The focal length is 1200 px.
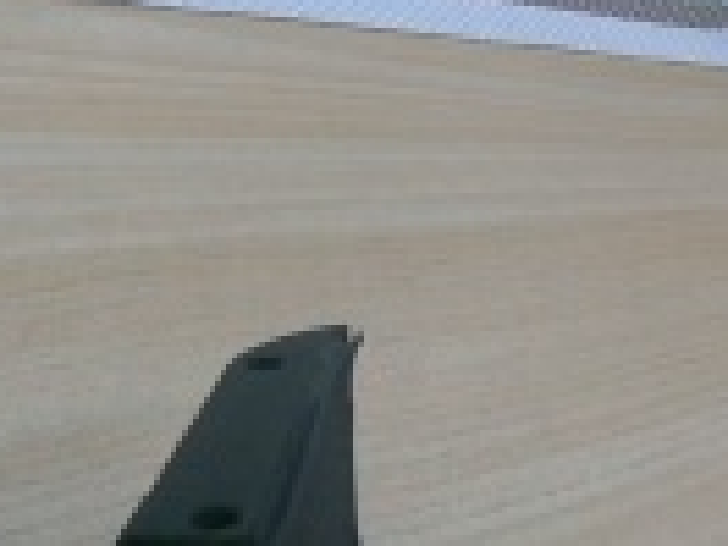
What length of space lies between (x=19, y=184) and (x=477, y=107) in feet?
0.33

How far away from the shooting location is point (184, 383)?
0.501 feet

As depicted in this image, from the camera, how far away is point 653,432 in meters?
0.19

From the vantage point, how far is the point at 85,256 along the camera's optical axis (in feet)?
0.52

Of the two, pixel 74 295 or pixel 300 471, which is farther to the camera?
pixel 74 295

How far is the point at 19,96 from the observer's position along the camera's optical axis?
0.572ft

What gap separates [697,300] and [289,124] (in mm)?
84

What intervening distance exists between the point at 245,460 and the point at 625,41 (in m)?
0.23

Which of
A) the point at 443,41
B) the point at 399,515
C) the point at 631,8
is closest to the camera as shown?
the point at 399,515

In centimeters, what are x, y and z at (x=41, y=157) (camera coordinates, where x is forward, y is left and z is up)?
(16.9, 4.3, 1.5)

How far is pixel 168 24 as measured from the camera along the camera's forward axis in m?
0.20

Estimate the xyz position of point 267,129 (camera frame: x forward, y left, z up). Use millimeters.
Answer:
(196, 15, 23)

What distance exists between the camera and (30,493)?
0.435 ft

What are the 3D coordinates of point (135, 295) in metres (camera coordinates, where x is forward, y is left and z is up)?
(0.159, 0.029, -0.003)

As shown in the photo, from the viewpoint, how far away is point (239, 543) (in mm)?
70

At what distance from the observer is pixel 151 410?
14.7 cm

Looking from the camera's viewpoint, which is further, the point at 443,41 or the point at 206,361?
the point at 443,41

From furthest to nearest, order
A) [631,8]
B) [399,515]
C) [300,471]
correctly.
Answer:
[631,8]
[399,515]
[300,471]

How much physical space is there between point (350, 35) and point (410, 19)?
0.02 m

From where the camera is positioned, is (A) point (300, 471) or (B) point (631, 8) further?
(B) point (631, 8)

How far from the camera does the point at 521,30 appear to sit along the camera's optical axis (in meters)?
0.26

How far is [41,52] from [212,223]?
0.120 ft

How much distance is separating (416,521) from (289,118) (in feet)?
0.25
